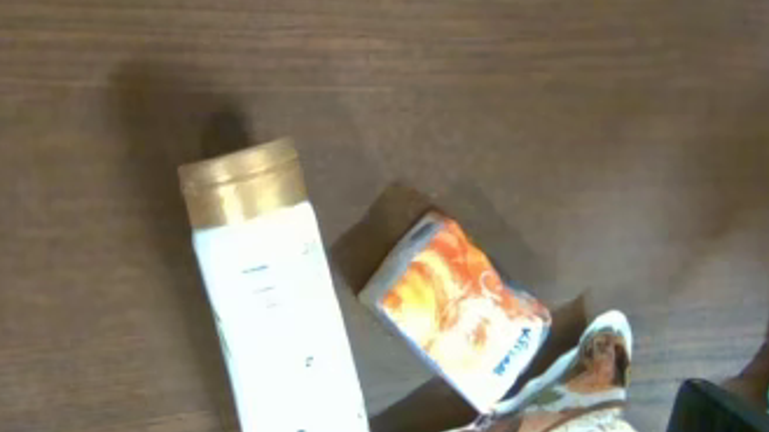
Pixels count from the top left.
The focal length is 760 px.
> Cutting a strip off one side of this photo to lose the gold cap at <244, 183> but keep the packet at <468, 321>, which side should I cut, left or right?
left
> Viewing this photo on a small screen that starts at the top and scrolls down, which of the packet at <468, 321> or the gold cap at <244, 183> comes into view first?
the gold cap
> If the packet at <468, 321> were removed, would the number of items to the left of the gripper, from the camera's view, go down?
no
